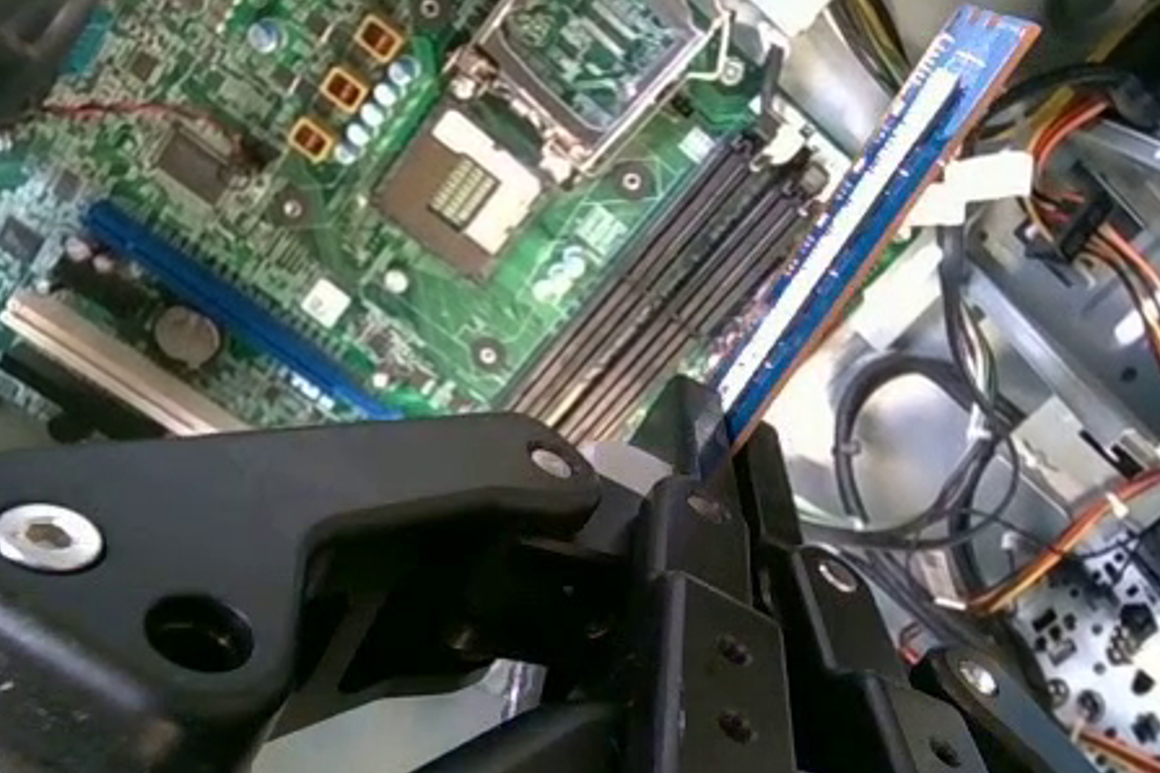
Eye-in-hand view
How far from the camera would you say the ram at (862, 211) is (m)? about 0.147 m
